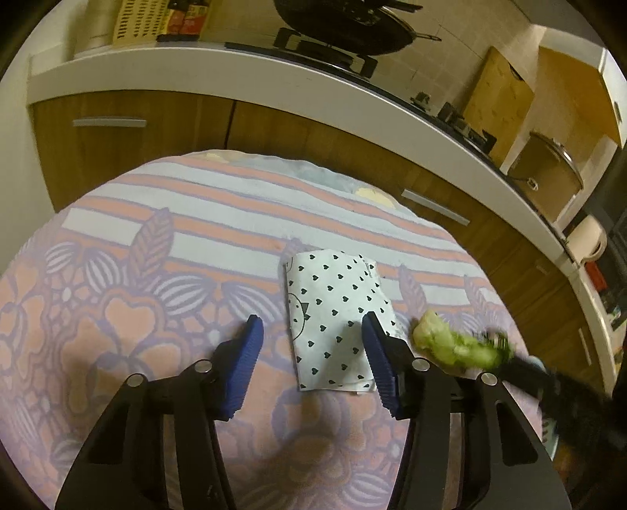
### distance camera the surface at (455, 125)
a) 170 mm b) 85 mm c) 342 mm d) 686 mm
c)

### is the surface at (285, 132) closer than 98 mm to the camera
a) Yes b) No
b)

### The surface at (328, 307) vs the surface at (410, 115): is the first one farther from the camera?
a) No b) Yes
a)

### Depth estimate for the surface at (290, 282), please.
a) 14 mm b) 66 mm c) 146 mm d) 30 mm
c)

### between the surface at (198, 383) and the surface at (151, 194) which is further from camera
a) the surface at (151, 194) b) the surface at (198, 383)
a)

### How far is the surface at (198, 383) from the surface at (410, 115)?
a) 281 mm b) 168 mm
a)

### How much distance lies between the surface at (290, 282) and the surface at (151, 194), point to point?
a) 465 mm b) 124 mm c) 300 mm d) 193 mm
b)

